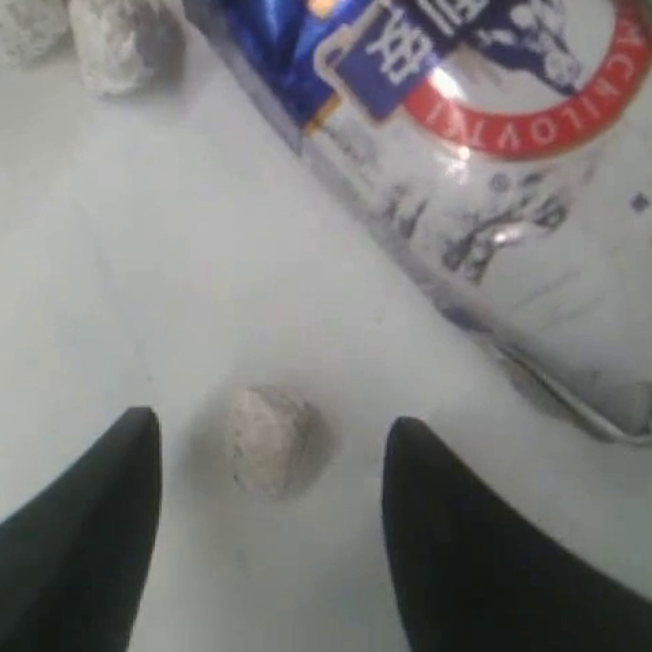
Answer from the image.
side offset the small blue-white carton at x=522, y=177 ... Right by 3.3 cm
